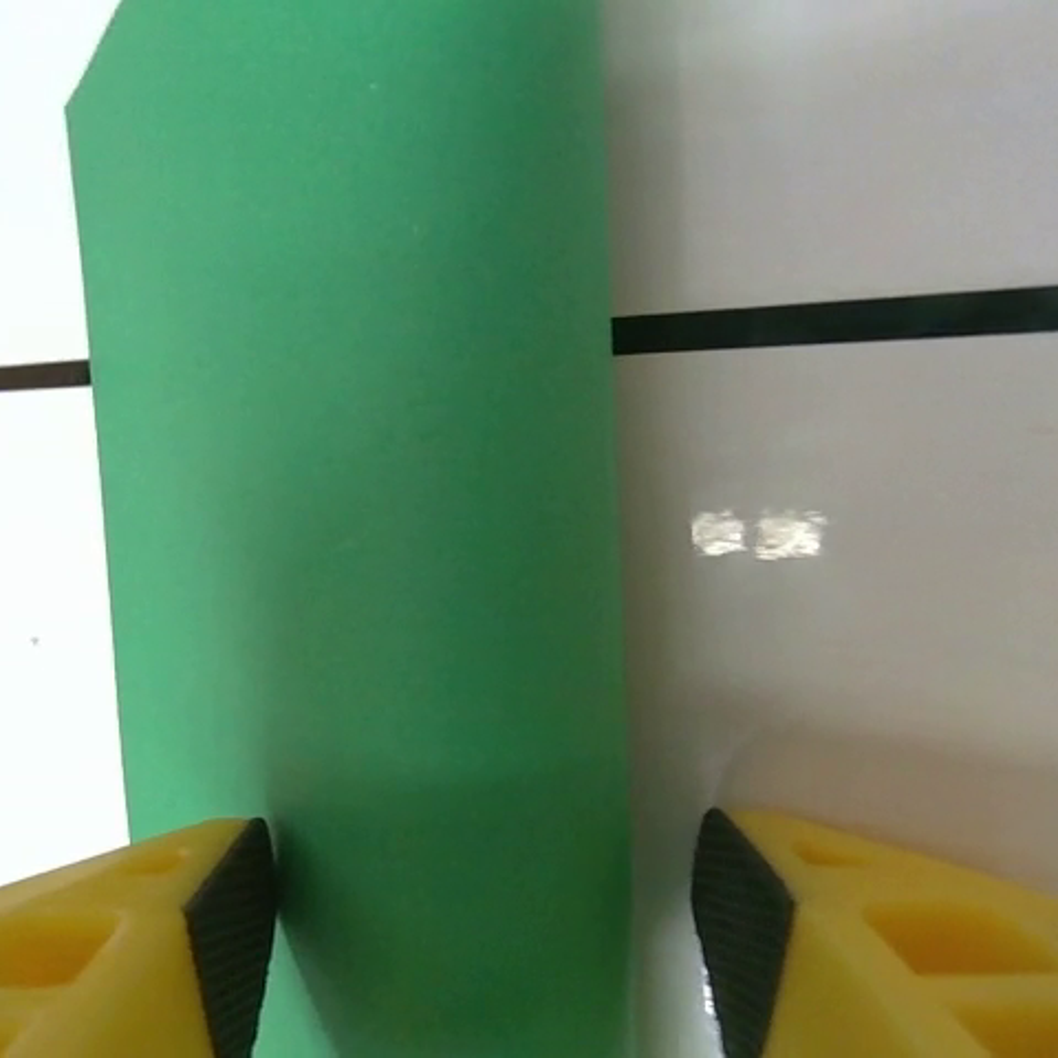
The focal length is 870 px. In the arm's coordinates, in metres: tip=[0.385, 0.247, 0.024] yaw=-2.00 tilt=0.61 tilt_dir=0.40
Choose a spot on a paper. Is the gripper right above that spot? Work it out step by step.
Paper: pixel (347, 508)
Going straight down, the gripper lands at: (485, 859)
Error right in the image ≈ -0.006 m
Error up in the image ≈ 0.038 m
Image right, in the arm's axes = (cos(yaw), sin(yaw)) = (cos(-2.00), sin(-2.00)) = (-0.416, -0.909)
Image up, in the arm's axes = (-sin(yaw), cos(yaw)) = (0.909, -0.416)
Move = error right × image right + error up × image up = -0.006 × (-0.416, -0.909) + 0.038 × (0.909, -0.416) = (0.037, -0.010) m
Goal = tip + move = (0.385, 0.247) + (0.037, -0.010) = (0.422, 0.237) m
Distance to move = √(0.037² + (-0.010)²) = 0.038 m
Lined up (within 0.02 m)? 0.038 ≥ 0.02, so no
